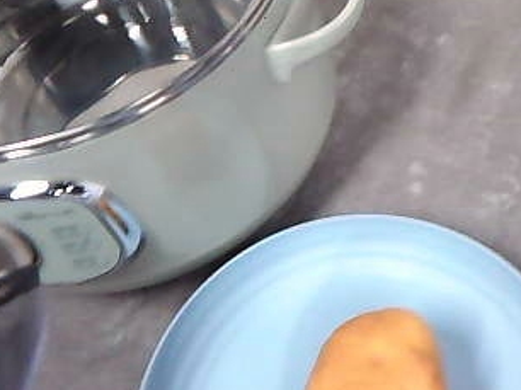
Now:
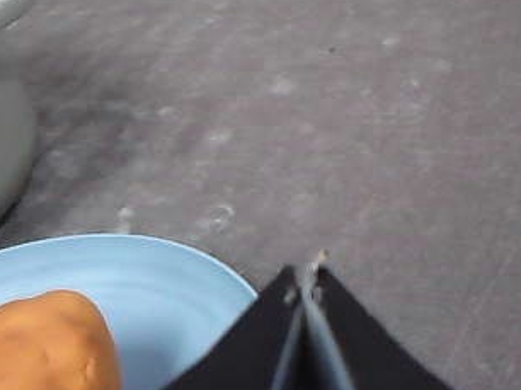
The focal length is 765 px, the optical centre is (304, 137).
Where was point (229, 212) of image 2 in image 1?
[515, 187]
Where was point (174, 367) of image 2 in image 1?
[478, 355]
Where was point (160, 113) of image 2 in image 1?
[439, 42]
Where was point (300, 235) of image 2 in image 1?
out of view
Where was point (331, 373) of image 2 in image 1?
on the gripper
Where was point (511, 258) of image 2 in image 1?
out of view
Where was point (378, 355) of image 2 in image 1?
on the gripper
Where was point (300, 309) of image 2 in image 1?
on the gripper
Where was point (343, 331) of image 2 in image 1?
on the gripper
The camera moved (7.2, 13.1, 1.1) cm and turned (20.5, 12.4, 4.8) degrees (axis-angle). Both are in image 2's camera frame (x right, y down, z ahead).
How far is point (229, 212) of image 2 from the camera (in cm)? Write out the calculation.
In image 1: (515, 187)
Lens distortion: small
With the camera's turn undone = (515, 187) rotated by (-20.5, -12.4, -4.8) degrees = (369, 462)
Disparity in y = 462 - 212 = 250 px
Pixels from centre = 462 - 137 = 325 px
Depth = (focal length * move down - pixels from centre * move ahead) / disparity = (765 * 13.1 - 325 * 1.1) / 250 = (10021.5 - 357.5) / 250 = 9664 / 250 = 38.7 cm
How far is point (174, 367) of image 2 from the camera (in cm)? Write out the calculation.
In image 1: (478, 355)
Lens distortion: small
With the camera's turn undone = (478, 355) rotated by (-20.5, -12.4, -4.8) degrees = (357, 676)
Disparity in y = 676 - 367 = 309 px
Pixels from centre = 676 - 137 = 539 px
Depth = (focal length * move down - pixels from centre * move ahead) / disparity = (765 * 13.1 - 539 * 1.1) / 309 = (10021.5 - 592.9) / 309 = 9428.6 / 309 = 30.5 cm
